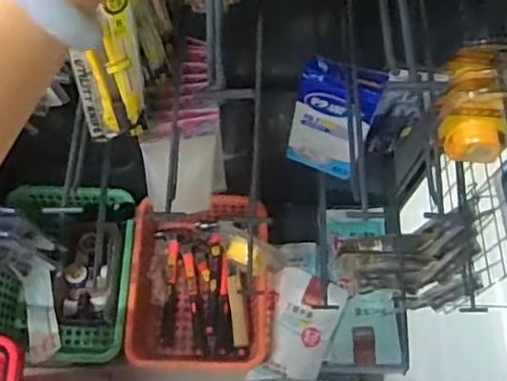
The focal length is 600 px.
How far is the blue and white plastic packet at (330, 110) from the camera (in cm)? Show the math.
Edge pixels: (372, 70), (335, 177)
Physical size ≈ 15.1 cm
Apparent size = √((372 - 335)² + (177 - 70)²) = 113 px
Distance = focal length × physical size / apparent size = 600 × 15.1 / 113 = 80.2 cm
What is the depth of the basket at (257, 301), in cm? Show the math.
Edge pixels: (213, 195), (213, 371)
Physical size ≈ 38.0 cm
Apparent size = 371 - 195 = 176 px
Distance = focal length × physical size / apparent size = 600 × 38.0 / 176 = 129.5 cm
